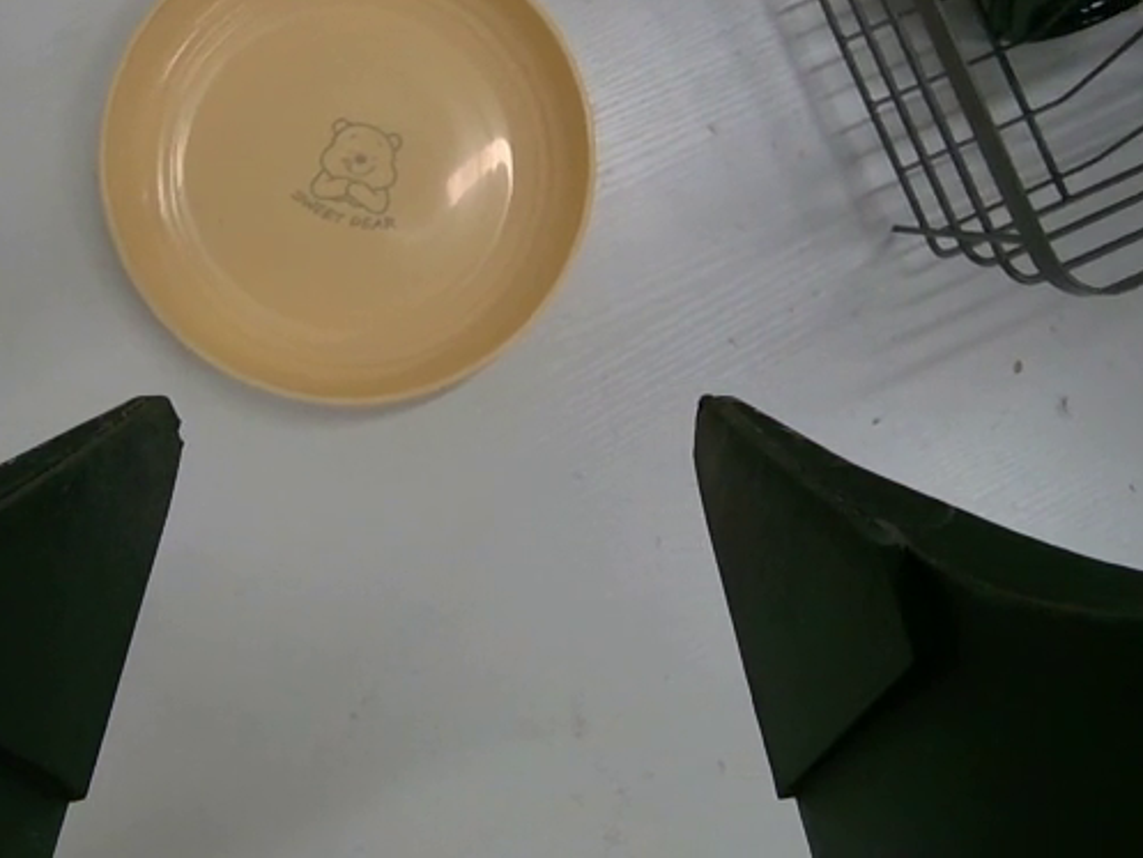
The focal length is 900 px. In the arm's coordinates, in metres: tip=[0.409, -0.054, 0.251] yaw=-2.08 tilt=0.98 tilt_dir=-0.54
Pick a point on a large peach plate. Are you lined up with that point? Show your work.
Large peach plate: pixel (348, 157)
Spot straight below the gripper: (430, 405)
Gap right in the image ≈ -0.034 m
Gap up in the image ≈ 0.106 m
Image right, in the arm's axes = (cos(yaw), sin(yaw)) = (cos(-2.08), sin(-2.08)) = (-0.487, -0.873)
Image up, in the arm's axes = (-sin(yaw), cos(yaw)) = (0.873, -0.487)
Move = gap right · image right + gap up · image up = -0.034 · (-0.487, -0.873) + 0.106 · (0.873, -0.487) = (0.109, -0.022) m
Target = tip + move = (0.409, -0.054) + (0.109, -0.022) = (0.518, -0.076) m
Distance to move = √(0.109² + (-0.022)²) = 0.111 m
Lined up (within 0.02 m)? 0.111 ≥ 0.02, so no
